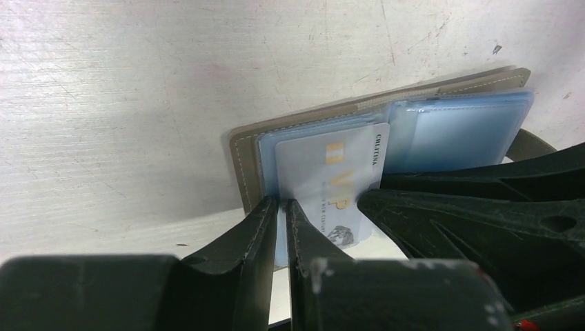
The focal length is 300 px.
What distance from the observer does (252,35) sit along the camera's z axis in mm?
103

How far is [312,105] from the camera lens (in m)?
0.13

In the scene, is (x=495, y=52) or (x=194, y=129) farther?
(x=495, y=52)

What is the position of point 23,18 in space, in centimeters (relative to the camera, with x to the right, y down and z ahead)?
(-7.2, -4.0, 7.9)

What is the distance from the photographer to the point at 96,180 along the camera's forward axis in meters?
0.12

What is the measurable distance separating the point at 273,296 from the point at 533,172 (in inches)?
6.98

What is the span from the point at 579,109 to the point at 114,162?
296 millimetres

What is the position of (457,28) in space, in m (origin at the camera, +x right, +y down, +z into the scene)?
(0.074, -0.063, 0.131)

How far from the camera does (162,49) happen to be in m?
0.10

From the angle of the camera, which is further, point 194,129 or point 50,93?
point 194,129

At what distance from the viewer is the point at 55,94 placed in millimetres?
92

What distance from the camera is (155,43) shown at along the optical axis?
0.09 metres

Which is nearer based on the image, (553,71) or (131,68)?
(131,68)

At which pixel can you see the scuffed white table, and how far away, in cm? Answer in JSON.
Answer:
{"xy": [138, 103], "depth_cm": 10.3}

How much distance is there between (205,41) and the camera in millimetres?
99

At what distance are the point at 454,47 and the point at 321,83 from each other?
0.07 meters

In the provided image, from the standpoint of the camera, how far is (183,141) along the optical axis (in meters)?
0.12

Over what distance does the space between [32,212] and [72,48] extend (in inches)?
2.67
